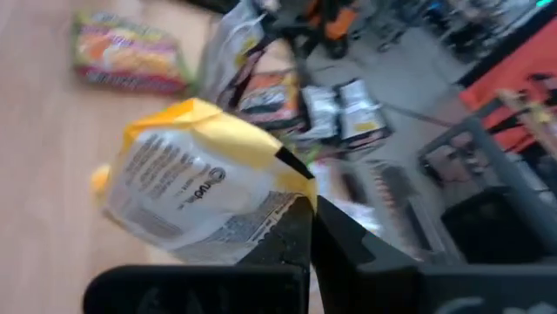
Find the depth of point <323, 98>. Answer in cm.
Roughly 41 centimeters.
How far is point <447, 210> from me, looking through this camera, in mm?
Roughly 2157 millimeters.
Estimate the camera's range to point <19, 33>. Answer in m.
Roughly 0.31 meters.
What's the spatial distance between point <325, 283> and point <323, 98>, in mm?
Roughly 352 millimeters.
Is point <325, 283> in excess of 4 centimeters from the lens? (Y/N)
Y.
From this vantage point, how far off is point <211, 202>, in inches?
Roughly 4 inches.
